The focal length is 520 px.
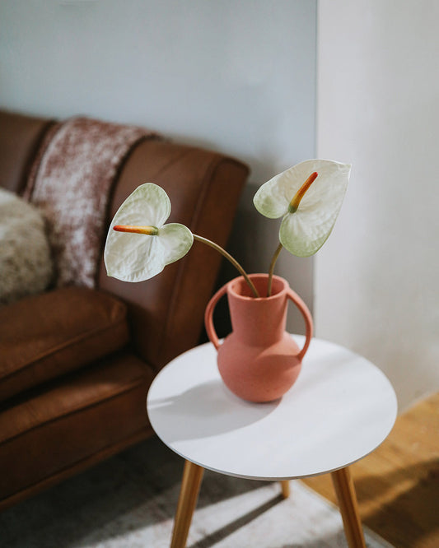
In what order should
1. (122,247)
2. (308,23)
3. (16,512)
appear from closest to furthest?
(122,247) → (308,23) → (16,512)

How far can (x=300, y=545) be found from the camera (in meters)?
1.14

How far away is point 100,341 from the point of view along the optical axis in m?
1.23

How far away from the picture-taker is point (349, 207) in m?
1.26

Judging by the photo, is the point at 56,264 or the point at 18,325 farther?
the point at 56,264

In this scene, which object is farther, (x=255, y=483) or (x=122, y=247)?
(x=255, y=483)

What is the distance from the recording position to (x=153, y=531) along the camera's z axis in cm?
121

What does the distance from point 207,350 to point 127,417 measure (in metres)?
0.27

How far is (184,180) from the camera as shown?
1.24 m

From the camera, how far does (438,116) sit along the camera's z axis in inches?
48.8

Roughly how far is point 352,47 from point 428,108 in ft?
0.83

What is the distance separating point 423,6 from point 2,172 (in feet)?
4.73

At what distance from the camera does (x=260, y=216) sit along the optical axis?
4.55 ft

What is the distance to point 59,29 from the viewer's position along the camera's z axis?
188 centimetres

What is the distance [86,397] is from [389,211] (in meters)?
0.85

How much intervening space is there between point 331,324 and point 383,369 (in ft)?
0.80

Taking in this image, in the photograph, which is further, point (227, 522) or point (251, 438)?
point (227, 522)

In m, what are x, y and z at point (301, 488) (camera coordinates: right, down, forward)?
(0.20, 0.53, 1.31)

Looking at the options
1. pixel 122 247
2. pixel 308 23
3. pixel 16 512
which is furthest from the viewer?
pixel 16 512

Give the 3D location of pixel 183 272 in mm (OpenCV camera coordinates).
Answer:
(-86, -3, 1245)

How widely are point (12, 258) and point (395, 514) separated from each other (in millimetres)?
1144

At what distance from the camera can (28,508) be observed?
132 centimetres

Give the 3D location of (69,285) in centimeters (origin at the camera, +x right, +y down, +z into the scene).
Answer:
(-42, 3, 148)
